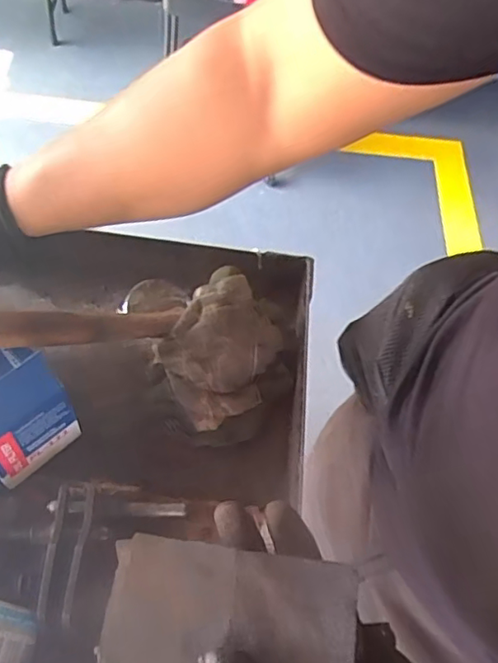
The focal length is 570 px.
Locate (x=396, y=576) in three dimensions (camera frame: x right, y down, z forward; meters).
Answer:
(0.122, 0.207, 0.471)

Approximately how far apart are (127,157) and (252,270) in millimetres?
213

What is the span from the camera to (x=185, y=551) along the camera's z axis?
0.889 ft

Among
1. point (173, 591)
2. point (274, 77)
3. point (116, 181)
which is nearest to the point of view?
point (173, 591)

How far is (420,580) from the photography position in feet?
1.47

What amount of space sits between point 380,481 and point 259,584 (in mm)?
245

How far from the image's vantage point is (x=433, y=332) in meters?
0.48

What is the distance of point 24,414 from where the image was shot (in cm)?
40.3

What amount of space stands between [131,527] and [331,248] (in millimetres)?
1393

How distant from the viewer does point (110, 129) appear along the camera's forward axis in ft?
1.33

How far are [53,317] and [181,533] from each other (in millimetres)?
207

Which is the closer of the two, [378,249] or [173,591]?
[173,591]

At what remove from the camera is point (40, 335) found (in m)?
0.44

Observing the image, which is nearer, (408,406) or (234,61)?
(234,61)

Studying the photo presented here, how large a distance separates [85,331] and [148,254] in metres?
0.13

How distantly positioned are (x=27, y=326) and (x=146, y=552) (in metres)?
0.23

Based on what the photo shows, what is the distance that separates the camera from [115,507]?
43.9 centimetres

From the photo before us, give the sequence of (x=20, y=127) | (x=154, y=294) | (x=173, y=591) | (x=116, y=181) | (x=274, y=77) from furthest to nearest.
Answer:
(x=20, y=127) > (x=154, y=294) > (x=116, y=181) > (x=274, y=77) > (x=173, y=591)

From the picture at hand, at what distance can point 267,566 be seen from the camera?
0.27m

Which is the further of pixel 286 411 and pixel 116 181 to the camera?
pixel 286 411

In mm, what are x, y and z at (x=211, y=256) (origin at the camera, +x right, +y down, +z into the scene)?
(-41, -73, 581)

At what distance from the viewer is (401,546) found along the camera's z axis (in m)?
0.46

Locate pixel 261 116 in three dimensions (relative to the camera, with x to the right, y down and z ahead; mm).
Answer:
(6, -133, 379)
